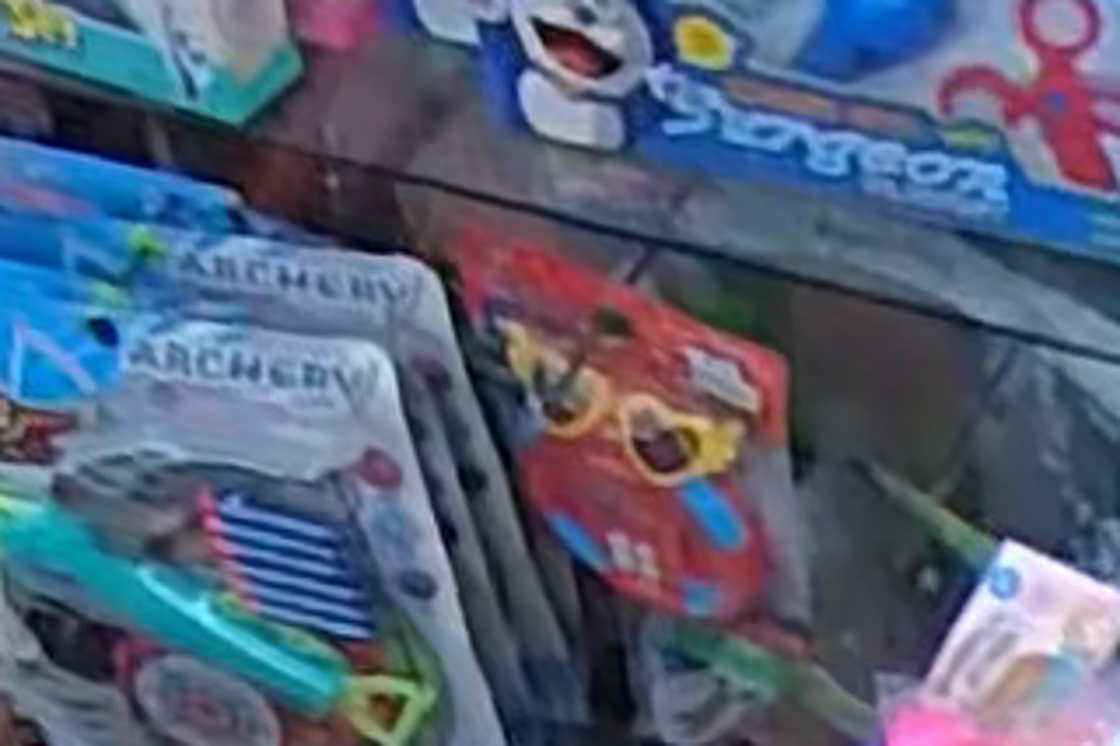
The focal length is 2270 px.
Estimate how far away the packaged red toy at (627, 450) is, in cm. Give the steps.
Opposite edges: (465, 223), (793, 627)
Physical size: about 24.1 cm
Size in the image = sqrt((793 - 465)^2 + (627 - 223)^2) = 520 px
Distance = focal length * physical size / size in the image = 2270 * 24.1 / 520 = 105.2 cm
